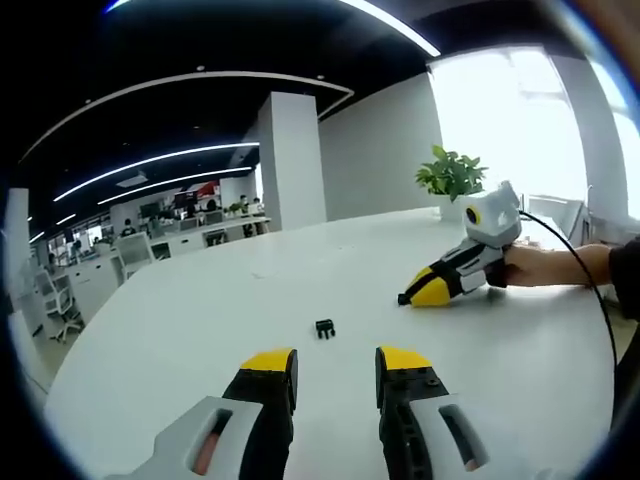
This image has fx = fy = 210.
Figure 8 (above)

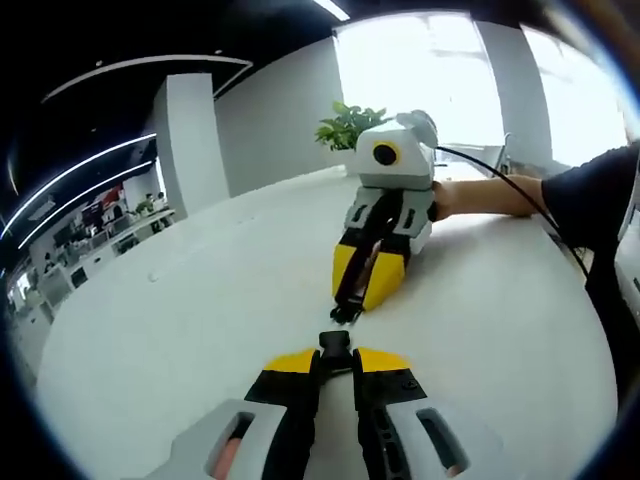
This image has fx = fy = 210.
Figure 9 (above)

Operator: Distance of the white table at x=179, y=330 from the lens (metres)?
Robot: about 0.16m
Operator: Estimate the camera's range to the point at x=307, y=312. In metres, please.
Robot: about 0.17m
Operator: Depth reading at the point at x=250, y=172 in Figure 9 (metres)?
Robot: about 2.83m
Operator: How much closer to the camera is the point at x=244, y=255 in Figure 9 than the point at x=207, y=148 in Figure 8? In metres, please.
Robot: 3.27m
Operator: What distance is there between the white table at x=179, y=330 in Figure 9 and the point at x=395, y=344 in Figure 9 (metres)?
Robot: about 0.19m
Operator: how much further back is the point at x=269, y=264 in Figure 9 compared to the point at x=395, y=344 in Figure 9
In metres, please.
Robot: about 0.13m
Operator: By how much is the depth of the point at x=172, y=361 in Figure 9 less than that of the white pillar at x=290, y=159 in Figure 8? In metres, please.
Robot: 2.66m
